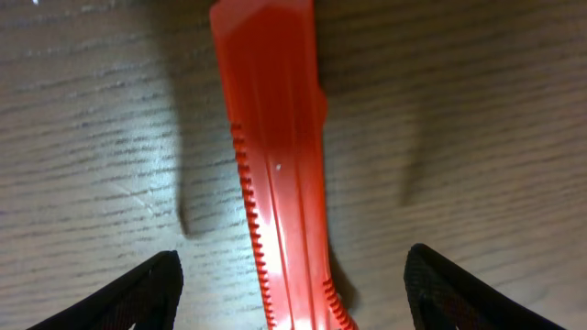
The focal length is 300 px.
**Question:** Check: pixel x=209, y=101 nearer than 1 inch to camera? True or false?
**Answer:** False.

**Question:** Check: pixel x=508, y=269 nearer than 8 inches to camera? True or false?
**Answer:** True.

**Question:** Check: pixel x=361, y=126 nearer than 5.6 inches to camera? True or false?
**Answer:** True.

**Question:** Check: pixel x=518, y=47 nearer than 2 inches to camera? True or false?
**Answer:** False.

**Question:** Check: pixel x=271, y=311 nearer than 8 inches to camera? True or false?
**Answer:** True.

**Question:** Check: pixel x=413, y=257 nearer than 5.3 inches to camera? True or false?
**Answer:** True.

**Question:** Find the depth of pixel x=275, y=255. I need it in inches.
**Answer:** 3.8 inches.

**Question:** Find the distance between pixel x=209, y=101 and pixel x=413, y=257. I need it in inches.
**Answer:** 3.0 inches.

